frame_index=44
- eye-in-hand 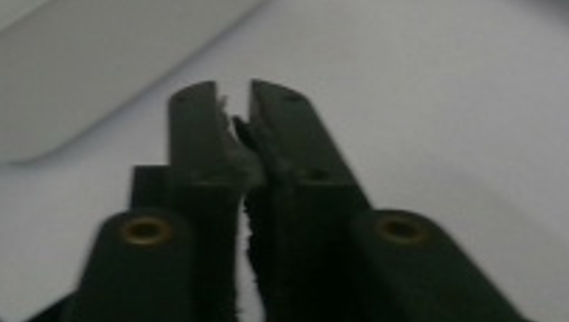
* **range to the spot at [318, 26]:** 6.7 in
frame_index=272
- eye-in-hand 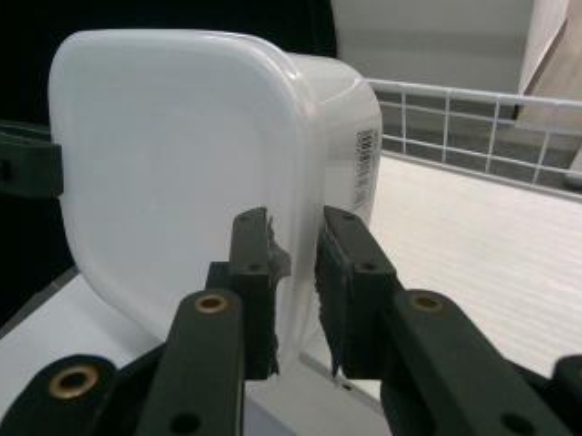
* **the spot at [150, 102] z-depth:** 6.0 in
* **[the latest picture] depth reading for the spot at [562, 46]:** 75.5 in
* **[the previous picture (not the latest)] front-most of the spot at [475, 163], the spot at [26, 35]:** the spot at [26, 35]
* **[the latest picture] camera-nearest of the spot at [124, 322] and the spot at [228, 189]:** the spot at [228, 189]
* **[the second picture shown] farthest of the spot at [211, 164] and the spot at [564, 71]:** the spot at [564, 71]
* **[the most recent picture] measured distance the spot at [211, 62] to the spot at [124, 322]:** 17.1 in
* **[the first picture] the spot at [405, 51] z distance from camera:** 6.5 in
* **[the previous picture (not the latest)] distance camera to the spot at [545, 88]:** 6.2 in
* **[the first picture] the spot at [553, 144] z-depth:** 6.0 in
